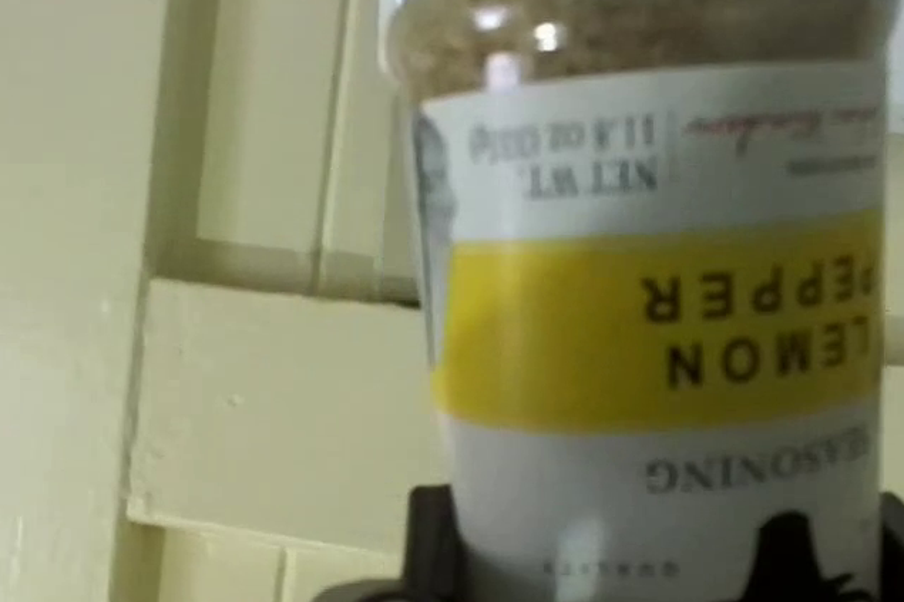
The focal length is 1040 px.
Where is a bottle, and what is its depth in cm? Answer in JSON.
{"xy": [652, 481], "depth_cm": 13.1}
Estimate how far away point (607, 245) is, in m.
0.127
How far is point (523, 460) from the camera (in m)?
0.136
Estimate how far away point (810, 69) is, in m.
0.123
